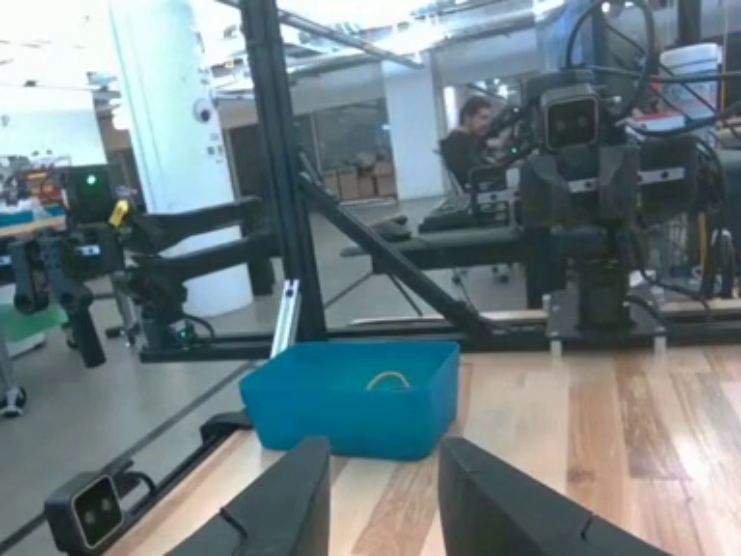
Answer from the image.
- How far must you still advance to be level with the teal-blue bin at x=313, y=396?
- 391 mm.
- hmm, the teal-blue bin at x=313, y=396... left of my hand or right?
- Left.
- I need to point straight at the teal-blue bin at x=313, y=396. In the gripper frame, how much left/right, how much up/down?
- Left: 24 mm, down: 168 mm.
